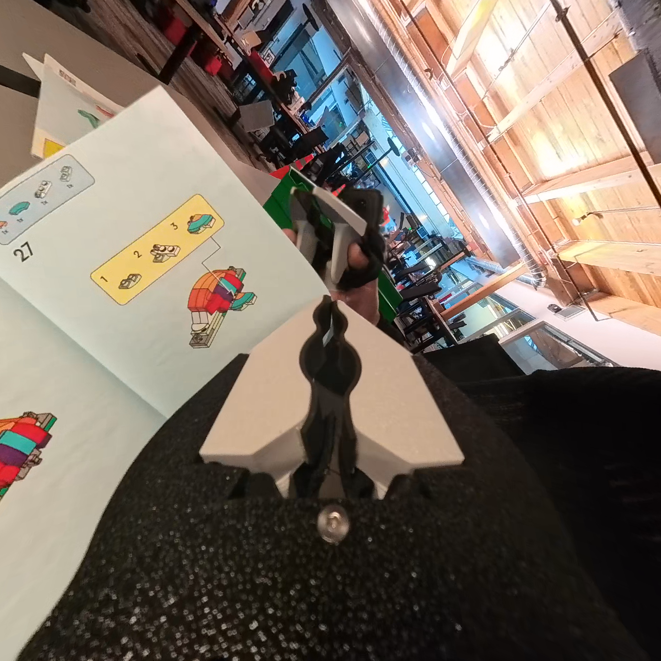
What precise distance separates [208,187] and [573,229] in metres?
6.526

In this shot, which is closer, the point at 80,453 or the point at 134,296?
the point at 80,453

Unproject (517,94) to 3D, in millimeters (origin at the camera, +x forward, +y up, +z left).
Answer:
(4096, 3480, -2763)

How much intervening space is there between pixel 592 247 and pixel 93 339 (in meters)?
6.153

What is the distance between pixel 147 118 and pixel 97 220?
56 mm

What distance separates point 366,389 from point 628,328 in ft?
19.380

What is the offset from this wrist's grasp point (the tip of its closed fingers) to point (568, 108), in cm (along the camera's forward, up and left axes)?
(327.0, 271.9, -293.8)

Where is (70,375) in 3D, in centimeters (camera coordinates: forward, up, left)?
(13.3, -2.1, 12.5)

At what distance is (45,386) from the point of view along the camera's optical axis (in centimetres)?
12.3

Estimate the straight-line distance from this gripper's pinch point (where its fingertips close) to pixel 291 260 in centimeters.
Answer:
3.3

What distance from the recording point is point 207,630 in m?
0.039

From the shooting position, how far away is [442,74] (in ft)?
15.677

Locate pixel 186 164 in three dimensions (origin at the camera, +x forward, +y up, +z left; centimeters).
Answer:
(14.2, 8.5, 7.4)

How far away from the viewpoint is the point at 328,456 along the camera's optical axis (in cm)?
25.8

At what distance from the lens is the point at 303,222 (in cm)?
23.0

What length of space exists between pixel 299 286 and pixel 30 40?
0.389 metres

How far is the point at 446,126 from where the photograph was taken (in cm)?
490.6

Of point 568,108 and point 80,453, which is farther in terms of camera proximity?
point 568,108

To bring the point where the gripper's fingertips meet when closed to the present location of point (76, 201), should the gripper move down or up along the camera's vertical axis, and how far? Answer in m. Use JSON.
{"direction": "up", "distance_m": 0.046}

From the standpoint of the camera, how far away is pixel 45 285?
133mm

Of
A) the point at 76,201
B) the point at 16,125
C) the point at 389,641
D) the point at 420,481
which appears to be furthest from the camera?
the point at 16,125

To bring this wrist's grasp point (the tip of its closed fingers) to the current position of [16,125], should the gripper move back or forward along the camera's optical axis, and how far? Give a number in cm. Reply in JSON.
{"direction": "forward", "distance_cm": 4.7}

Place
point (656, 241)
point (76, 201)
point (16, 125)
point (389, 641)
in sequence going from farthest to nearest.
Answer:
point (656, 241) > point (16, 125) > point (76, 201) > point (389, 641)

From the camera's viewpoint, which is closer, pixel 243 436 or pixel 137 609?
pixel 137 609

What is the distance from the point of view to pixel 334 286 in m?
0.272

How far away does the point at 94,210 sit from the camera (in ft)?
0.440
